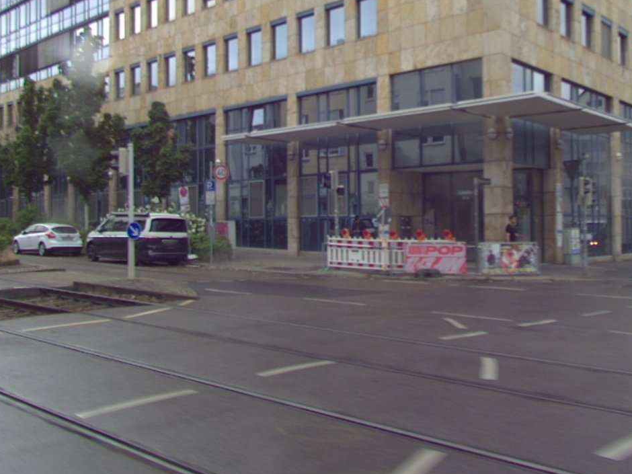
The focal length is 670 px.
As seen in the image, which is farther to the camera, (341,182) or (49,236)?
(49,236)

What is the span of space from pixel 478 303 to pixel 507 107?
11371 mm

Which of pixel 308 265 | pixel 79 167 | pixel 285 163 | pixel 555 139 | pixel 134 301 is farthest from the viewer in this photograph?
pixel 79 167

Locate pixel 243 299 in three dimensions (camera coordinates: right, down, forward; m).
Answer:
(-1.25, 1.05, 11.75)

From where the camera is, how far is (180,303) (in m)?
11.1

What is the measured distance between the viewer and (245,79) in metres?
30.4

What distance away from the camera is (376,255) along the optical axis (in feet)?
83.4

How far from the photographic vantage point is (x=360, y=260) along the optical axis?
21189 mm

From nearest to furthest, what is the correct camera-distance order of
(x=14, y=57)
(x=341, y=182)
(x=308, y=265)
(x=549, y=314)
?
(x=549, y=314) < (x=308, y=265) < (x=341, y=182) < (x=14, y=57)

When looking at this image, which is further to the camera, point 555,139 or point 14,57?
point 14,57

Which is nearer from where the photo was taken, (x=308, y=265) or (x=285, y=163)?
(x=308, y=265)

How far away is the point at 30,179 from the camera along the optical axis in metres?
38.2

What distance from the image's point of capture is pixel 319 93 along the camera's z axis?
27.4 metres

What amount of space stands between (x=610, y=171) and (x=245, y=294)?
22166 mm

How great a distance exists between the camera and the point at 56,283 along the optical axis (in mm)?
14937

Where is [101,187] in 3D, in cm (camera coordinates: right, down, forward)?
(-1071, -242, 3396)

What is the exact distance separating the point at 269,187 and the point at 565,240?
41.2 ft

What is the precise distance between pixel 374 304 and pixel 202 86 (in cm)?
2384

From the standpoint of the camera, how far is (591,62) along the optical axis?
27314 mm

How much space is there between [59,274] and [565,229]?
17.8m

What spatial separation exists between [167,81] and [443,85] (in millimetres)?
17416

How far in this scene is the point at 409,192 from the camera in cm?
2586

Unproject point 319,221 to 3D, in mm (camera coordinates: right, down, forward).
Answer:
(167, -628, 27580)
